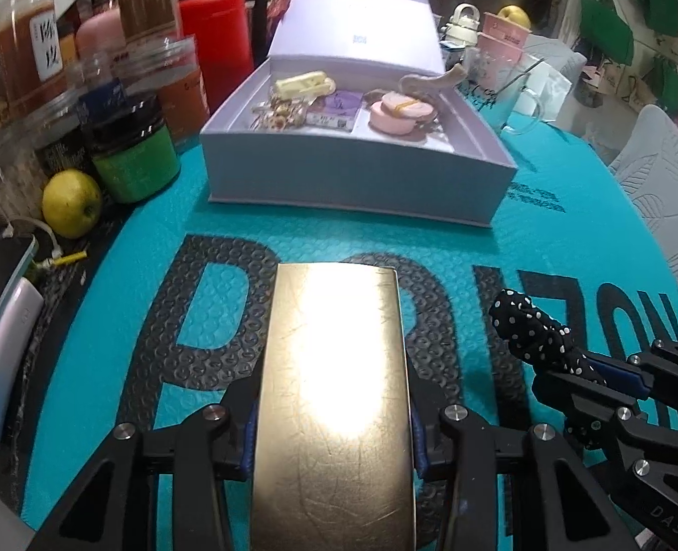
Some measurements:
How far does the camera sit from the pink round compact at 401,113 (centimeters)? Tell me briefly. The depth is 27.1 cm.
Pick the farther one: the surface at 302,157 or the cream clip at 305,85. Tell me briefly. the cream clip at 305,85
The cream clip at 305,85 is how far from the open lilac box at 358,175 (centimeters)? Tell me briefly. It comes to 14.1 cm.
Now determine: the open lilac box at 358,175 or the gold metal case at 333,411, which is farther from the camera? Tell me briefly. I think the open lilac box.
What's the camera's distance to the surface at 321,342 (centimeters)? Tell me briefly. I'd estimate 9.4 cm.
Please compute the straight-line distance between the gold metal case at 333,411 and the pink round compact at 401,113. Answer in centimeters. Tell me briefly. Straight line: 28.3 cm.
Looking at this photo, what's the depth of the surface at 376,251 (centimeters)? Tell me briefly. Estimated at 19.8 cm.
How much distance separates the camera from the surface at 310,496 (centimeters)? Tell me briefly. Around 6.6 cm.
